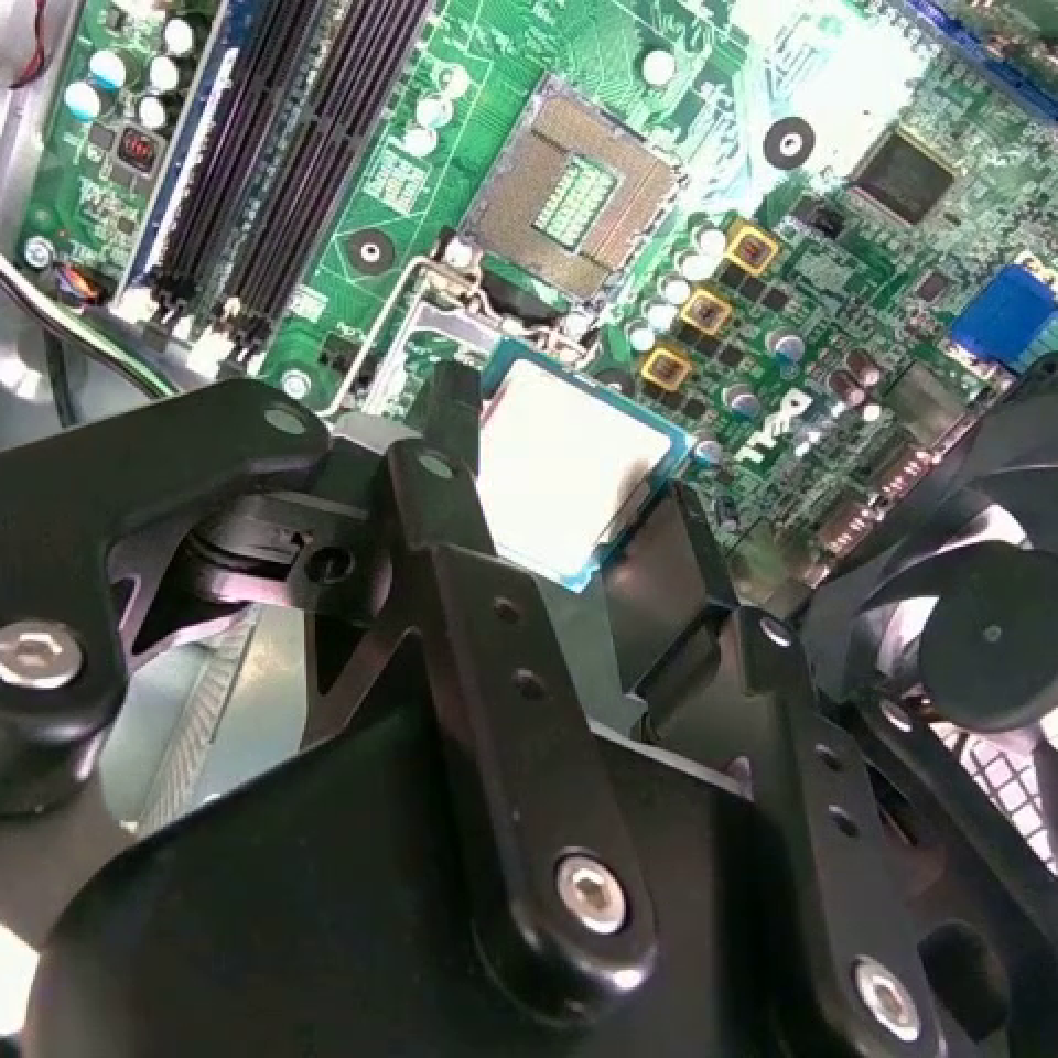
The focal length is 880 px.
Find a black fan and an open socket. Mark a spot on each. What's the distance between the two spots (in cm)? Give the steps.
Black fan: at (1012, 640), depth ~ 16.1 cm
Open socket: at (576, 197), depth ~ 21.4 cm
Offset in the image plane ~ 12.7 cm
Depth offset = 21.4 - 16.1 = 5.3 cm
Distance = sqrt(offset in the image plane**2 + depth offset**2) = sqrt(12.7**2 + 5.3**2) = 13.8 cm
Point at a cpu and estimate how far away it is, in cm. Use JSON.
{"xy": [576, 468], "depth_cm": 15.0}
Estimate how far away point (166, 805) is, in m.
0.35
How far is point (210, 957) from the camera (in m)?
0.05
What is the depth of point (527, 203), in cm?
21.5
